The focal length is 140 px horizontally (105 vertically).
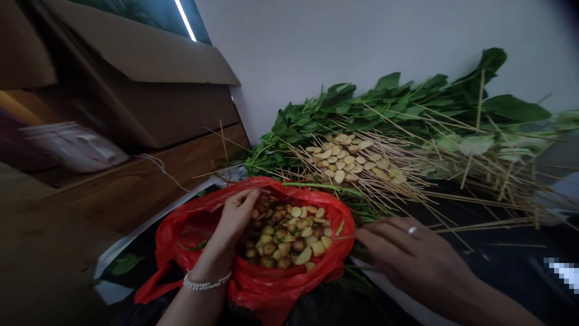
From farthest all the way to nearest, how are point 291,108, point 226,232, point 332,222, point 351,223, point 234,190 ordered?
point 291,108 > point 234,190 > point 332,222 > point 351,223 > point 226,232

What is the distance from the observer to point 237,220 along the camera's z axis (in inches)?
9.32

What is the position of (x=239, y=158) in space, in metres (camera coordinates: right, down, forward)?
(-0.238, -0.039, 0.616)

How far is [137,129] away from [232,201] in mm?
364

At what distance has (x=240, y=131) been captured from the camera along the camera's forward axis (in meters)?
0.664

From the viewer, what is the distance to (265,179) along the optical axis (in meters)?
0.393

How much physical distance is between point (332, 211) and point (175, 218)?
1.066 ft

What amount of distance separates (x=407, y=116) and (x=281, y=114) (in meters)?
0.339

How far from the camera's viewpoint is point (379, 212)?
0.347m

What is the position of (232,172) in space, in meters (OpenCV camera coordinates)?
(-0.234, 0.036, 0.529)

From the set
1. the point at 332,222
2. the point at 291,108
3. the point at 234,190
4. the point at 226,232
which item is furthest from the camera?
the point at 291,108

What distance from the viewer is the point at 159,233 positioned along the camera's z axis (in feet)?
0.858

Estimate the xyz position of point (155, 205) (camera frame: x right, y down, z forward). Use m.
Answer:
(-0.369, 0.142, 0.373)

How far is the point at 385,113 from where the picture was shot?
391 millimetres

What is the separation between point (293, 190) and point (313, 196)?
0.179ft

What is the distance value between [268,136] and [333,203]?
1.148ft

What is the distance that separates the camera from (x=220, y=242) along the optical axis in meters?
0.219

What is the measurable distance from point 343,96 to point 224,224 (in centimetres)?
51.6

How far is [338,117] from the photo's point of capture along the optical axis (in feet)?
1.478

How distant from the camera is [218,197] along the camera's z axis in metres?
0.341

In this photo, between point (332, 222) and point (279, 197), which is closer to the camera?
point (332, 222)

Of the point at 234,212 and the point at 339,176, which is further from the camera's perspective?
the point at 339,176

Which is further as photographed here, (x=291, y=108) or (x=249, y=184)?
(x=291, y=108)
